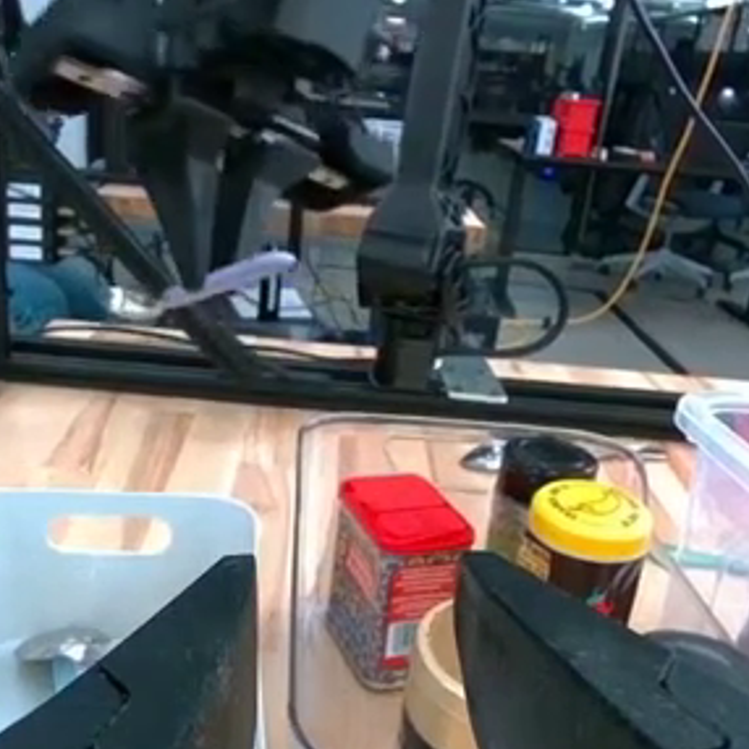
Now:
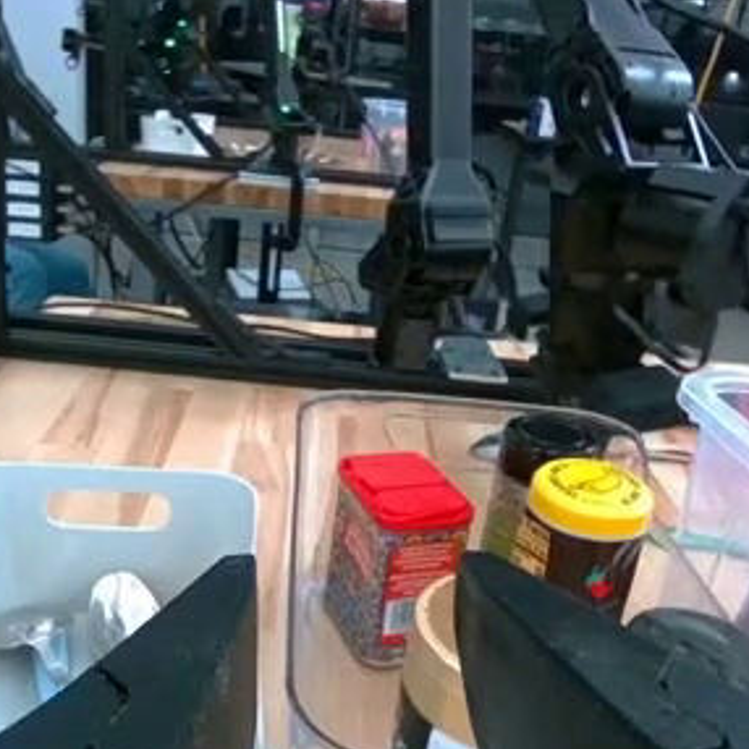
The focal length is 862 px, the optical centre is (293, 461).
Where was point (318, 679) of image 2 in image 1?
[320, 704]
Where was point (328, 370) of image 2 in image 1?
[329, 392]
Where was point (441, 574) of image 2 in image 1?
[442, 597]
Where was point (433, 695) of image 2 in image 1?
[435, 719]
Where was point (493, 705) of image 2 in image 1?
on the gripper
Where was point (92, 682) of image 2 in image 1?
on the gripper
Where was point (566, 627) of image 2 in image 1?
on the gripper
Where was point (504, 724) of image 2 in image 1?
on the gripper
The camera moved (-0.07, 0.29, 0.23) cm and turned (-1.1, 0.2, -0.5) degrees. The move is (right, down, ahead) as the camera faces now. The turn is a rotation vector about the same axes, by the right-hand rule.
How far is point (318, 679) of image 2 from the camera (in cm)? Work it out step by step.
Match in image 1: (320, 704)
Lens distortion: small
With the camera's turn undone = (320, 704) rotated by (1.1, -0.2, 0.5) degrees = (315, 686)
Parallax in y = 686 - 679 = 7 px, too small to triangulate
Estimated depth ~ 40.2 cm
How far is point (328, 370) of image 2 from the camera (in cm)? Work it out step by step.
Match in image 1: (329, 392)
Lens distortion: small
With the camera's turn undone = (329, 392) rotated by (1.1, -0.2, 0.5) degrees = (327, 376)
Parallax in y = 376 - 370 = 6 px, too small to triangulate
Estimated depth ~ 72.2 cm
